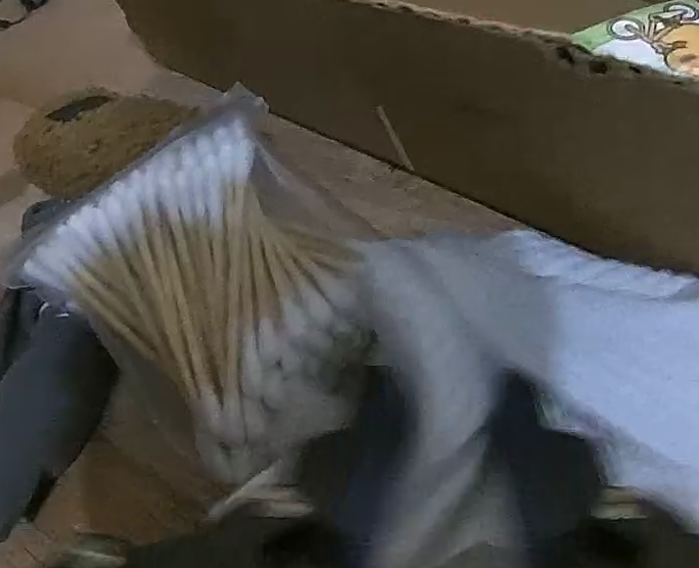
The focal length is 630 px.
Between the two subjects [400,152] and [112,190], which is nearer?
[112,190]

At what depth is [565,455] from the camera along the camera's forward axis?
0.085 m

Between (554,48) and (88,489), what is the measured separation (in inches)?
5.98

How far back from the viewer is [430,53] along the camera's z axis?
119 mm

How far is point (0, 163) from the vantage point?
10.02 inches

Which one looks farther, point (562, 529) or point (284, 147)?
point (284, 147)

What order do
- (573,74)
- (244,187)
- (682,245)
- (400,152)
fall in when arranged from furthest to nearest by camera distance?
1. (400,152)
2. (244,187)
3. (682,245)
4. (573,74)

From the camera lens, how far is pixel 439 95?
0.430ft

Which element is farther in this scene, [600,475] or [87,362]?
[87,362]

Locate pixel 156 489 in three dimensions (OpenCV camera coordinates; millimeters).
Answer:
(-49, 52, 148)

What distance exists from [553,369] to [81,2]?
0.357 metres

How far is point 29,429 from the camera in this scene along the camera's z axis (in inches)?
5.44

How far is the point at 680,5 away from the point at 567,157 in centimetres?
7.4

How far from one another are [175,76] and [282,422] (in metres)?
0.183

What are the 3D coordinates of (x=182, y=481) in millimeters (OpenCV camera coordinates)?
(-42, 49, 148)

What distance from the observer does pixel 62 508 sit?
152 mm

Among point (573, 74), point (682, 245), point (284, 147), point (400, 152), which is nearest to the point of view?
point (573, 74)

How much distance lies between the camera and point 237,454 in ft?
0.405

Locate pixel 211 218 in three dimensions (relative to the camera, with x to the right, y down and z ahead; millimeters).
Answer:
(-31, -14, 138)

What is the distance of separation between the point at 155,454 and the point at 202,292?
0.051 m

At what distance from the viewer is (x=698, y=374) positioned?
0.340ft

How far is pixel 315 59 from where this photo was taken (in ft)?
0.507

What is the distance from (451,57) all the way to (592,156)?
3.4 cm
